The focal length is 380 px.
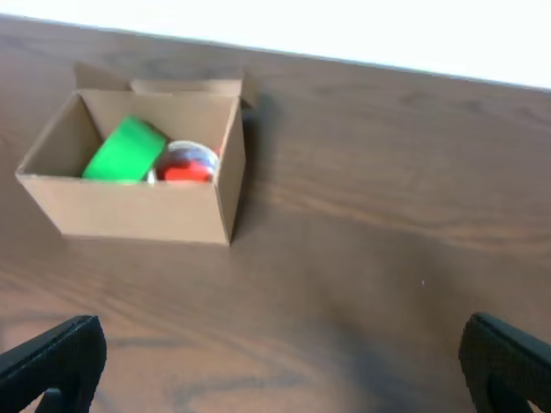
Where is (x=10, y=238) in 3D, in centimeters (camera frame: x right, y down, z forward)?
(-29.7, 3.6, 42.2)

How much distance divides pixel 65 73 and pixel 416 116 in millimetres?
584

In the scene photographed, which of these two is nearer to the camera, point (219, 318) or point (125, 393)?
point (125, 393)

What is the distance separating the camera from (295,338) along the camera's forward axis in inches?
13.57

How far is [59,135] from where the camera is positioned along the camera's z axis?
0.41 m

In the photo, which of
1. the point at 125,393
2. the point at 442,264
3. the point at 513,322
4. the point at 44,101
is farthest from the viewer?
the point at 44,101

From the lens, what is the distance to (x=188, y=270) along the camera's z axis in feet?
1.29

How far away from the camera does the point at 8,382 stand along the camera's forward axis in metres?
0.07

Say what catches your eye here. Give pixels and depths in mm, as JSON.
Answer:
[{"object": "white wall", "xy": [435, 32], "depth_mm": 585}, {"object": "green tape roll", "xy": [127, 149], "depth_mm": 406}]

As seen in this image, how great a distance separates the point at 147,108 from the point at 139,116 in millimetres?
19

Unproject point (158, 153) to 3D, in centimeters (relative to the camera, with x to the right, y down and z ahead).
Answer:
(-13.0, -5.9, 41.7)

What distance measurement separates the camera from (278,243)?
412mm

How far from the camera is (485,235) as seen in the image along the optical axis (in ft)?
1.35

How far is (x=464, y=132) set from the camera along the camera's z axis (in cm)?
52.5

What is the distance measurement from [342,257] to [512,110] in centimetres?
38.2

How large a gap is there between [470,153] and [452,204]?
0.10m

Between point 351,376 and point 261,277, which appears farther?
point 261,277

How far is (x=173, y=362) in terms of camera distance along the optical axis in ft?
1.09
